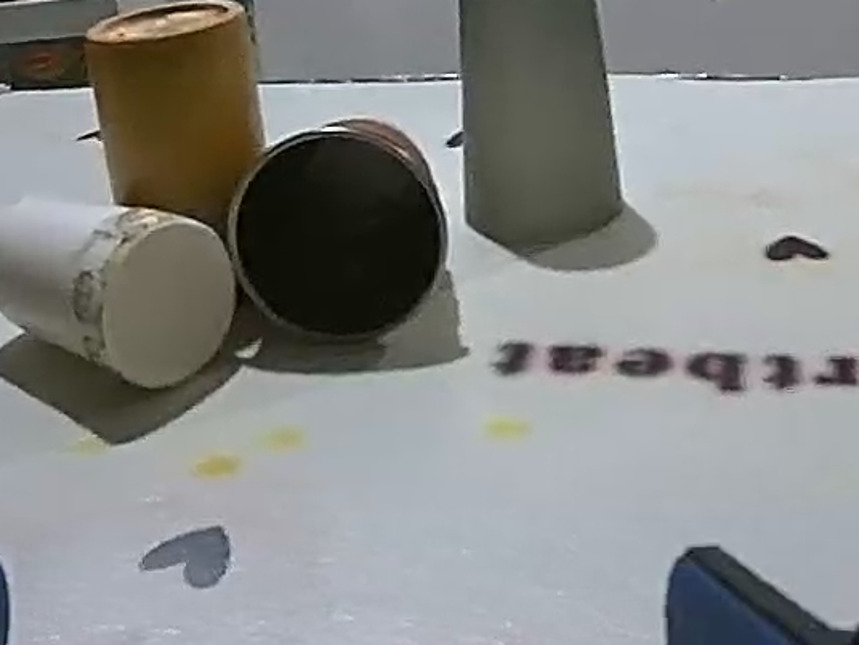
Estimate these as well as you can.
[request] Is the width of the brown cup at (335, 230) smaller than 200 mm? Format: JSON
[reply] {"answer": true}
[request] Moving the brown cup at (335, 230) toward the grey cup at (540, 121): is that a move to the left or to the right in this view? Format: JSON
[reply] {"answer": "right"}
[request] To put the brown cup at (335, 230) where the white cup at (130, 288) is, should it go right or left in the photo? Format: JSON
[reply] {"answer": "left"}
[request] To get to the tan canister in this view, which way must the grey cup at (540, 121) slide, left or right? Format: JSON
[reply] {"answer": "left"}
